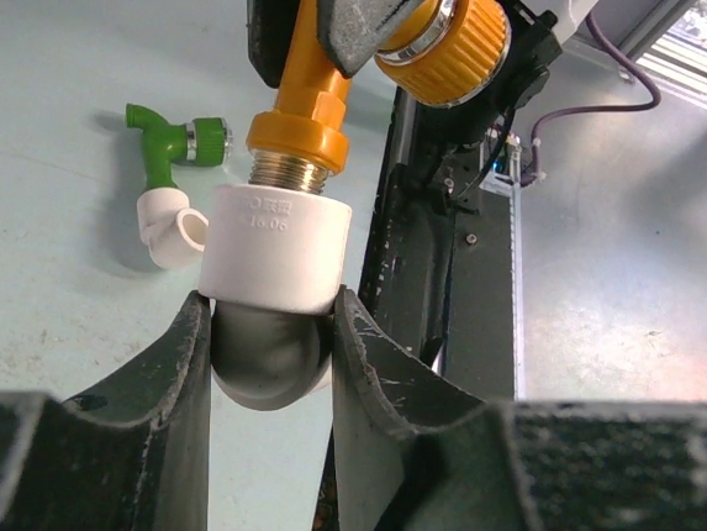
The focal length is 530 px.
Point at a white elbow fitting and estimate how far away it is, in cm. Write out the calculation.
Pixel: (173, 225)
Opposite edges: (172, 188), (172, 268)
Size in the image = 268 - 188 = 80 px
True size: about 5.7 cm
Distance = focal length * true size / size in the image = 530 * 5.7 / 80 = 37.8 cm
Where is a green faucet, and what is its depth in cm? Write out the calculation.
Pixel: (194, 141)
Opposite edges: (142, 147), (230, 147)
Size in the image = 230 - 142 = 88 px
True size: about 6.7 cm
Distance = focal length * true size / size in the image = 530 * 6.7 / 88 = 40.4 cm
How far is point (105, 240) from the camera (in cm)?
38.2
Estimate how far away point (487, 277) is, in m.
0.45
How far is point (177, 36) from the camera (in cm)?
52.2
